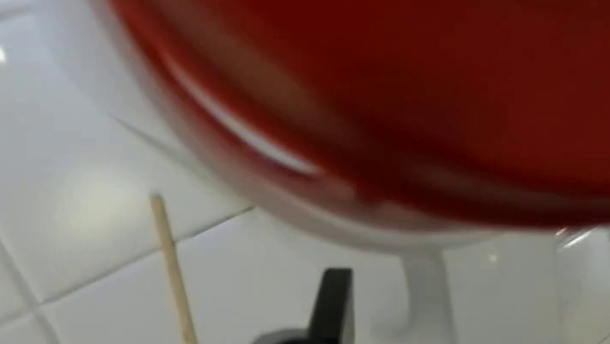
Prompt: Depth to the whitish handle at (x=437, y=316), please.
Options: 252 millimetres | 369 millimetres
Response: 369 millimetres

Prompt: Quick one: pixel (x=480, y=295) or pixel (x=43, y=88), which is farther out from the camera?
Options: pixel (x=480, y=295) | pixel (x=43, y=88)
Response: pixel (x=480, y=295)

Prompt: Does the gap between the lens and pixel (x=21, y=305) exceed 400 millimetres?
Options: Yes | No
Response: No

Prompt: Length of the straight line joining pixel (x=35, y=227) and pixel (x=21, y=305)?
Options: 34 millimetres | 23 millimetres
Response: 34 millimetres

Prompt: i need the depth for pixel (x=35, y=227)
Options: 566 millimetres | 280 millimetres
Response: 280 millimetres

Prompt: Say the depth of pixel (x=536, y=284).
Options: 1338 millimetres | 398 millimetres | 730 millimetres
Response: 398 millimetres

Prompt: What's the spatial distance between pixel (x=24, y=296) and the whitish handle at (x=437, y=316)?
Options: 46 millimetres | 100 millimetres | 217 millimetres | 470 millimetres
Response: 217 millimetres

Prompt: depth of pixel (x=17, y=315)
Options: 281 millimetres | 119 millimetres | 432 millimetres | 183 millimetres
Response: 281 millimetres

